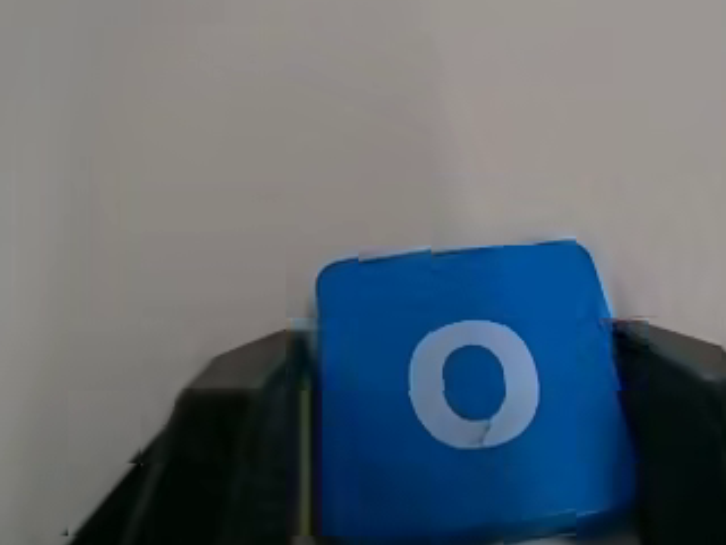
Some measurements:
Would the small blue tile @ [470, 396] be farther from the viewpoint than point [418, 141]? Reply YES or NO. NO
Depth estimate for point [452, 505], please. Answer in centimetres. Approximately 8.9 cm.
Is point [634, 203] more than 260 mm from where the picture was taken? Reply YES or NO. NO
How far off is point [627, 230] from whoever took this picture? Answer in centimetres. Around 11.4 cm.
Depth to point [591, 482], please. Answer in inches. 3.5 in.
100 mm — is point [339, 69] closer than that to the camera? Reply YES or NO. NO
